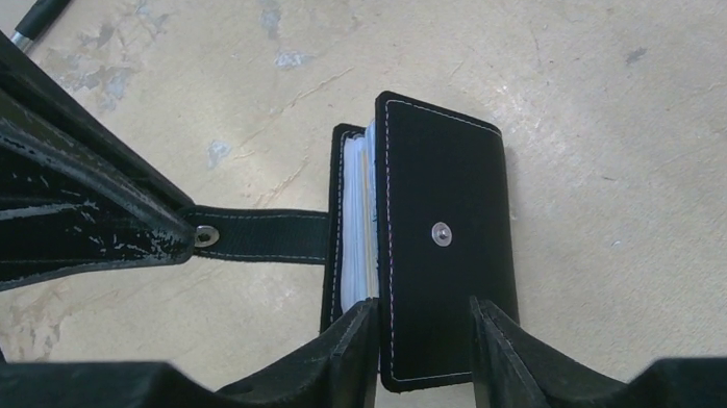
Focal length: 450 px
Prompt: Give an estimate of the overall length of the black card holder near (443, 189). Tell me briefly.
Response: 10.4 cm.

Prompt: For this image, determine the depth of the black card holder near (443, 189). Tell me briefly.
Response: Depth: 17.1 cm.

